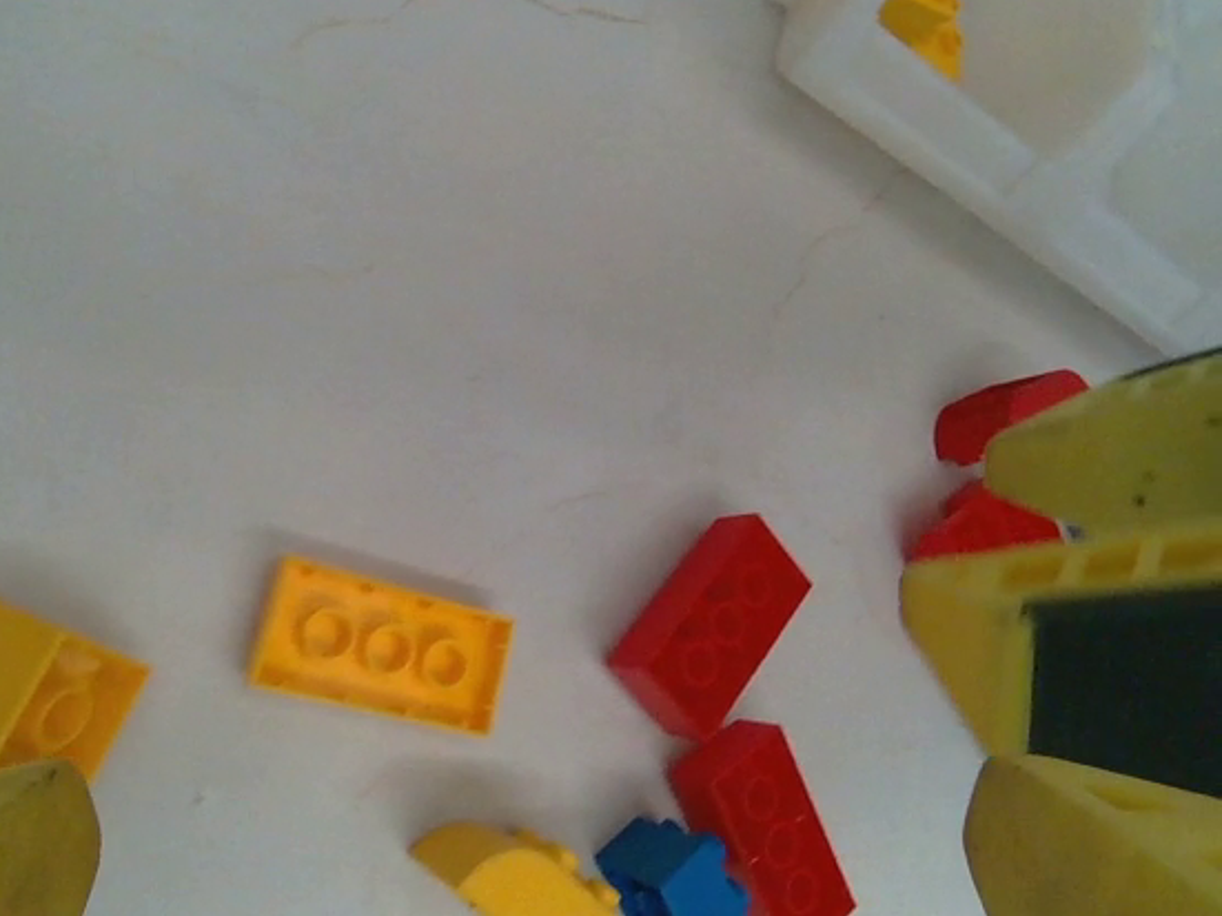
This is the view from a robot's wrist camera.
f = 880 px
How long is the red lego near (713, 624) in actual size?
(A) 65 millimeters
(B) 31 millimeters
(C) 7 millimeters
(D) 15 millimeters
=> A
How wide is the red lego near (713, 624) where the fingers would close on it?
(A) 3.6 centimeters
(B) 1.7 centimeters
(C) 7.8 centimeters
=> A
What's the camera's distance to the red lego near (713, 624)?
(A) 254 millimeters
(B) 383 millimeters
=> A
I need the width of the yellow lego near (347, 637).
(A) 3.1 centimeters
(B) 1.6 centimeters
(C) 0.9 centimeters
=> A
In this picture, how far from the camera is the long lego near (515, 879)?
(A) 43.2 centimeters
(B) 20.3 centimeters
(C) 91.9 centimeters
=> B
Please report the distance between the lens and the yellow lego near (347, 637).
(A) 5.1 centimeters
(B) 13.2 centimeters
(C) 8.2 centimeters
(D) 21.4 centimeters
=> D
